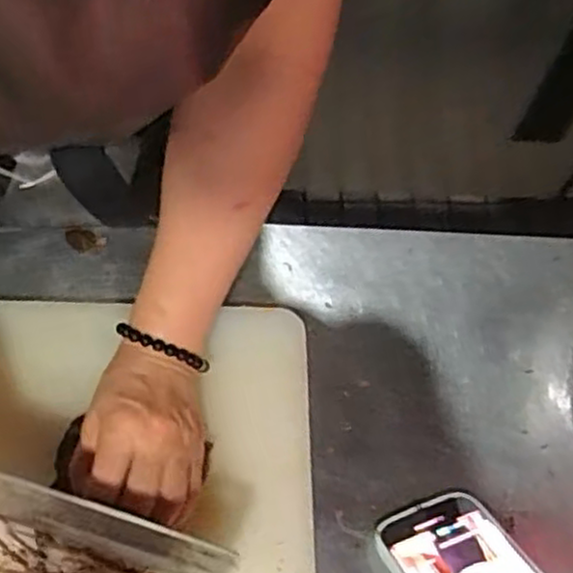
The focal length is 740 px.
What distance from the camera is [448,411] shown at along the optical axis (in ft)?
1.823

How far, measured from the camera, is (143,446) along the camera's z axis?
0.412 m

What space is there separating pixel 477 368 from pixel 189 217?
271 millimetres

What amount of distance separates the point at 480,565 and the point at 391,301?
212 millimetres

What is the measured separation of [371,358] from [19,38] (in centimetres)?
36.9

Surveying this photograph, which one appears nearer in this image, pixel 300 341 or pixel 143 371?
pixel 143 371

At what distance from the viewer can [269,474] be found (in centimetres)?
47.9

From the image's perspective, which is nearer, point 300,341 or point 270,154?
point 270,154

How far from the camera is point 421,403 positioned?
0.555m

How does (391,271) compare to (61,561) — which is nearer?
(61,561)

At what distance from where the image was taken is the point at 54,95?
0.290 metres

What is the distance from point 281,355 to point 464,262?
0.603 ft

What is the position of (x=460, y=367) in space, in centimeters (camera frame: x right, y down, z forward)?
(13.2, 6.2, 57.5)

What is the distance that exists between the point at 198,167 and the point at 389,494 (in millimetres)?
258

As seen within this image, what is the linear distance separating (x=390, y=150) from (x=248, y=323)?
1157mm

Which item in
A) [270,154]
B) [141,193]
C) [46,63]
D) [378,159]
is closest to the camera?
[46,63]

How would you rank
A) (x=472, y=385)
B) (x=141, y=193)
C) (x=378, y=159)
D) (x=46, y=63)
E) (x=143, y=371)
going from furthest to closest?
1. (x=378, y=159)
2. (x=472, y=385)
3. (x=141, y=193)
4. (x=143, y=371)
5. (x=46, y=63)

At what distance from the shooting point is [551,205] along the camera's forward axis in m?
1.489

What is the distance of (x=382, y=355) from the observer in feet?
1.858

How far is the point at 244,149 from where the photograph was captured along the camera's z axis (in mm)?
396

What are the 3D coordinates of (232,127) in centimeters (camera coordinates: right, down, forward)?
(-2.8, -8.2, 39.2)

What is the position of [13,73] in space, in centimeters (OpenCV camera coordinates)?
(-10.3, -8.0, 27.7)

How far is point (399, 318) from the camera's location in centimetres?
58.5
